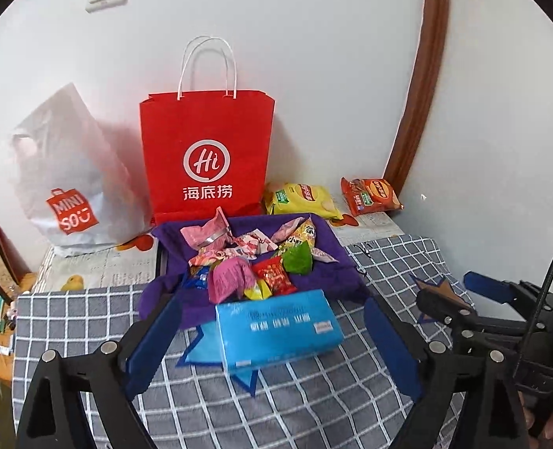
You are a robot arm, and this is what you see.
distance from camera to the red paper bag seen at (206, 162)? A rough figure will do.
Answer:
Approximately 41 centimetres.
Which one is closer up, the white plastic bag seen at (69, 177) or point (322, 30)?
Answer:
The white plastic bag seen at (69, 177).
Please report the distance between the lens and the blue tissue pack seen at (277, 331). A rough figure will do.
Answer:
Approximately 28 centimetres.
Which is the more distant of the purple cloth-lined tray seen at (328, 268) and point (379, 248)?
Answer:
Point (379, 248).
